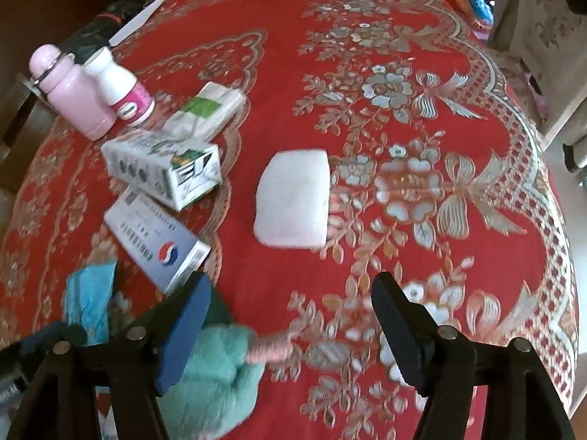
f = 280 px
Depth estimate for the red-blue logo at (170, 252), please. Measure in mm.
182mm

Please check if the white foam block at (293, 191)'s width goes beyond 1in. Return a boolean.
True

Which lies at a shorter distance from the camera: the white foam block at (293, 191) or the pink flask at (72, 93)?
The white foam block

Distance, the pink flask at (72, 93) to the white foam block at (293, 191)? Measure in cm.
32.3cm

